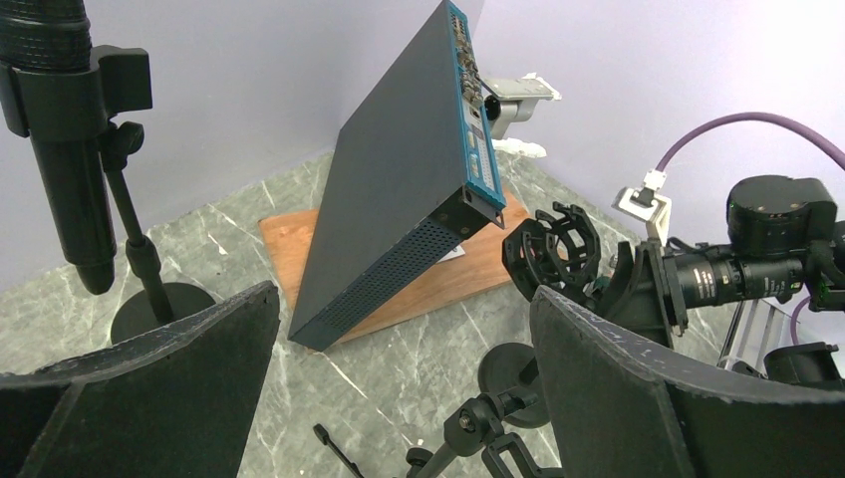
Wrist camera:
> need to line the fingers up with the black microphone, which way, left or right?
left
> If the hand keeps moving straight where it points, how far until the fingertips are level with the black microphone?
around 5.6 inches
